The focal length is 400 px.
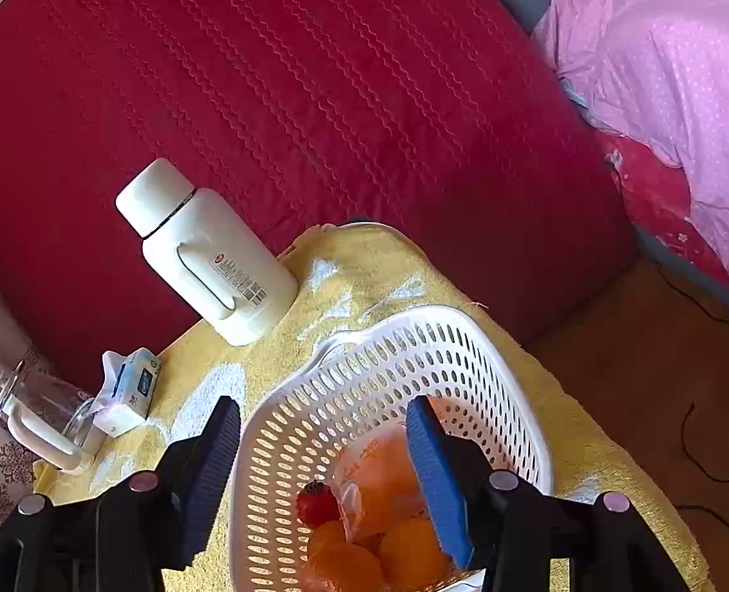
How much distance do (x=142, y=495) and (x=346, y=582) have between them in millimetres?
118

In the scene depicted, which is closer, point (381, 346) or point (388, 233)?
point (381, 346)

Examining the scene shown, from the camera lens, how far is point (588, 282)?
1.05 m

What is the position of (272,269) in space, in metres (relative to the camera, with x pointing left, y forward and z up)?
(0.113, 0.480, 0.033)

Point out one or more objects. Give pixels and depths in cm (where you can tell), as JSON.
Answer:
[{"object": "glass jug", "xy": [44, 419]}, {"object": "white thermos", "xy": [208, 264], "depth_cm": 41.4}, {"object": "tissue pack", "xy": [127, 390], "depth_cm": 48.1}, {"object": "red tomato", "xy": [317, 502], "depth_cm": 20.9}, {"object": "white perforated basket", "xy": [376, 355], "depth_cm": 24.6}]

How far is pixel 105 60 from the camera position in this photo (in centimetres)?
75.7

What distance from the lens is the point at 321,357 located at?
25.3 cm

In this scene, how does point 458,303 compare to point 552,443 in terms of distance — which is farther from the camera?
point 458,303

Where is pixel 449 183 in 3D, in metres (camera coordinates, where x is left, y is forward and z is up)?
(-0.215, 0.942, 0.279)

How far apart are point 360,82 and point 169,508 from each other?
0.98 metres

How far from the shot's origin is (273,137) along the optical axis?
35.06 inches

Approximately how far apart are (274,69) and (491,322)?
85.0 cm

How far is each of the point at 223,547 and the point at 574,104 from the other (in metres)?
1.29

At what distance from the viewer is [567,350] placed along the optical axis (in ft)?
3.31

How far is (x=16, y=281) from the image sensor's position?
90.0 cm

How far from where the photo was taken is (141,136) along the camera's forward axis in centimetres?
84.4

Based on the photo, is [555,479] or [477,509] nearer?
[477,509]

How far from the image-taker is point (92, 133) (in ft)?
2.68
